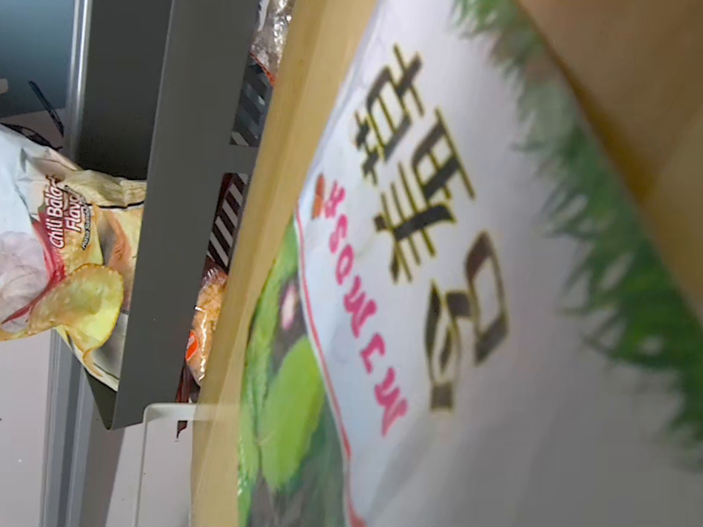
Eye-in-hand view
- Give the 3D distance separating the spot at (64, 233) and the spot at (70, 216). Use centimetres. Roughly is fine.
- 1 centimeter
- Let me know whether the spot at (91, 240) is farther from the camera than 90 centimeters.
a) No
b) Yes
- a
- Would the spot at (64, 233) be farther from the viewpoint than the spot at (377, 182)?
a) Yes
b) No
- a
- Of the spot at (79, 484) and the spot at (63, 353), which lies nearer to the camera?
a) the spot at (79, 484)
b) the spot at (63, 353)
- b
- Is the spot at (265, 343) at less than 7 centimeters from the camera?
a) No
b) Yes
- a
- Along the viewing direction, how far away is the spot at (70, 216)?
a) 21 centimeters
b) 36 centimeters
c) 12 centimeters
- b
